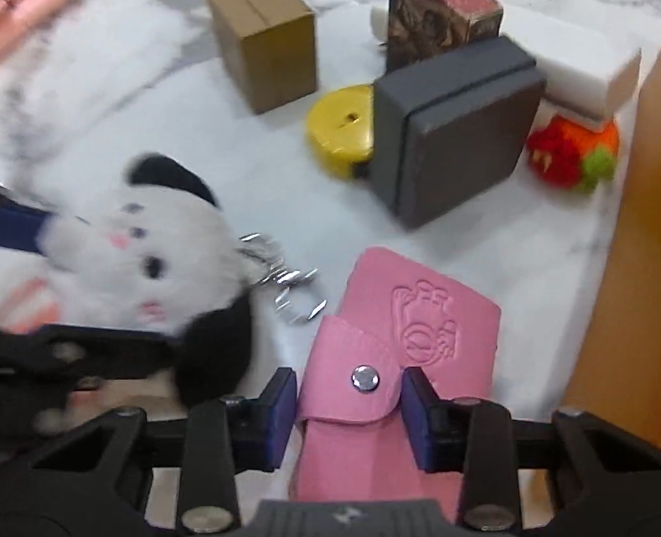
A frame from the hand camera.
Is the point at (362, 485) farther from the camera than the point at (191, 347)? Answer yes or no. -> No.
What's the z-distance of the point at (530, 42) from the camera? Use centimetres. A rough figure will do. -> I'd say 21 centimeters.
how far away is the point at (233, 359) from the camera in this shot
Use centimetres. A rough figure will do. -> Depth: 16 centimeters.
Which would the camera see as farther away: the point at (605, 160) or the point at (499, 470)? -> The point at (605, 160) is the farther one.
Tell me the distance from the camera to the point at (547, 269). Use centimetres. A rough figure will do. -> Around 22 centimeters.
